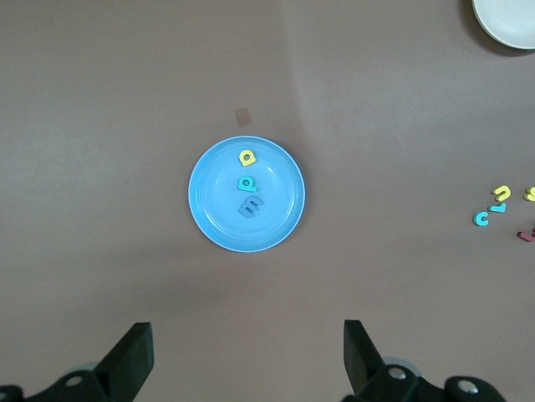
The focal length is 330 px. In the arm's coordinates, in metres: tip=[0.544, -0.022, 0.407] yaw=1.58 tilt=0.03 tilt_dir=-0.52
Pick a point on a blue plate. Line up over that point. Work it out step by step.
Blue plate: pixel (277, 218)
Going straight down, the gripper lands at: (268, 213)
Offset right in the picture ≈ 0.015 m
Offset up in the picture ≈ -0.009 m
Picture right, in the arm's axes = (cos(yaw), sin(yaw)) = (cos(1.58), sin(1.58)) = (-0.009, 1.000)
Picture up, in the arm's axes = (-sin(yaw), cos(yaw)) = (-1.000, -0.009)
Move = offset right * picture right + offset up * picture up = 0.015 * (-0.009, 1.000) + (-0.009) * (-1.000, -0.009) = (0.009, 0.015) m
New position = tip + move = (0.544, -0.022) + (0.009, 0.015) = (0.553, -0.007) m
Distance to move = sqrt(0.009^2 + 0.015^2) = 0.017 m
Already lined up (within 0.02 m)? 0.017 < 0.02, so yes
